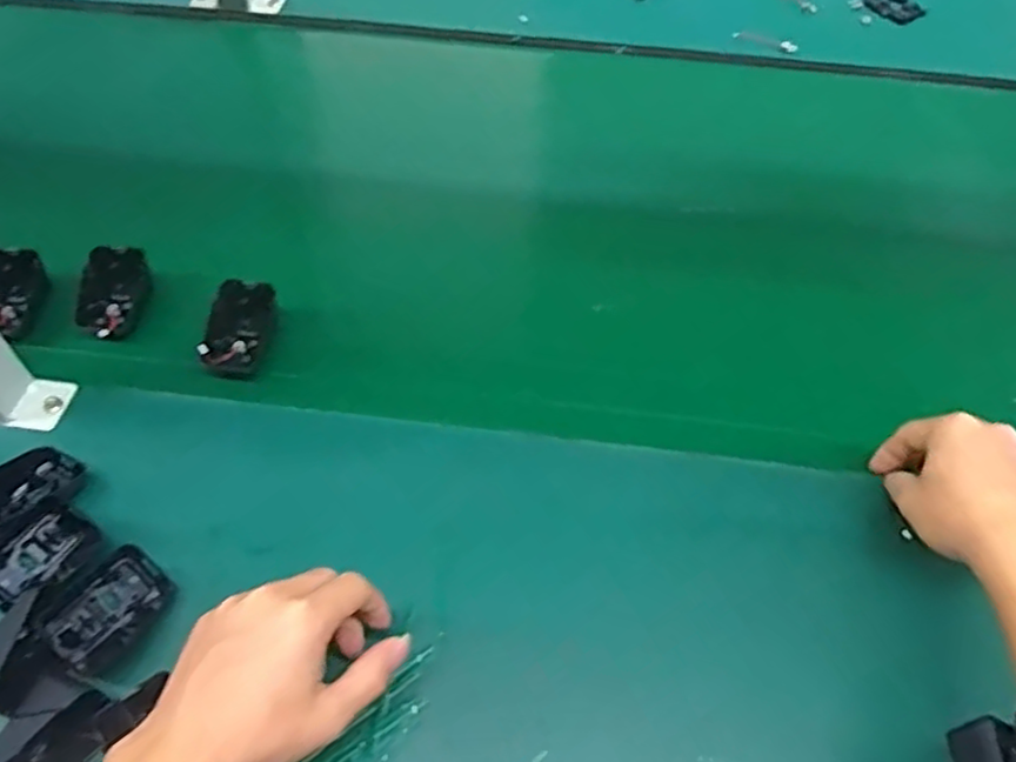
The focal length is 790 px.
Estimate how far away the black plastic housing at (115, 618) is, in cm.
46.6
